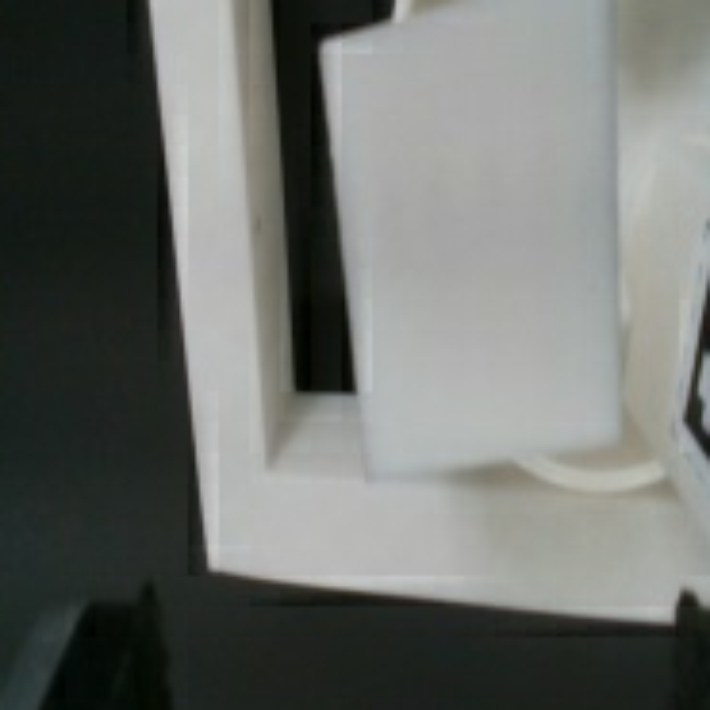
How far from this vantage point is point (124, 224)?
0.630 feet

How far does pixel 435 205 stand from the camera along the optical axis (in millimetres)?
76

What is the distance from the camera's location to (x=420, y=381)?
3.19 inches

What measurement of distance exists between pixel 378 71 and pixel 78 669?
53 mm

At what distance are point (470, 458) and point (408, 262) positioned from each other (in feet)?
0.058

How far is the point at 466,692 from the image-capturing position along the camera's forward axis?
0.208 meters

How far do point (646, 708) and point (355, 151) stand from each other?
17.3 centimetres

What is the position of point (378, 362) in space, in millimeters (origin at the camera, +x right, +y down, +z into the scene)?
(3, 1, 81)

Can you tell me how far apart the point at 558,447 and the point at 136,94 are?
5.75 inches

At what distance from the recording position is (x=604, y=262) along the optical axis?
0.075 m

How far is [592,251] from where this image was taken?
74mm

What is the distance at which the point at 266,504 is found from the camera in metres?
0.169

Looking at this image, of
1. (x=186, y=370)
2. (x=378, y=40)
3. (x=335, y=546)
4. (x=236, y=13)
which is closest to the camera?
(x=378, y=40)

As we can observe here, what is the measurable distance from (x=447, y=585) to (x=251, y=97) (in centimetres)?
8.8

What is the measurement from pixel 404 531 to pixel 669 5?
0.098 metres

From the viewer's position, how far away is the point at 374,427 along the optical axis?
83mm

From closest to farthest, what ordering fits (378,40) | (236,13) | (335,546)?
1. (378,40)
2. (236,13)
3. (335,546)

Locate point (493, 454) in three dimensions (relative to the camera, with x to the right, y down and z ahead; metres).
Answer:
(0.019, 0.008, 0.082)

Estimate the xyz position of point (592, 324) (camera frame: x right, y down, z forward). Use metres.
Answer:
(0.030, -0.002, 0.076)

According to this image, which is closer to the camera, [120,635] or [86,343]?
[120,635]

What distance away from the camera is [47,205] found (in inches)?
7.68

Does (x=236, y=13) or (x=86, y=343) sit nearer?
(x=236, y=13)
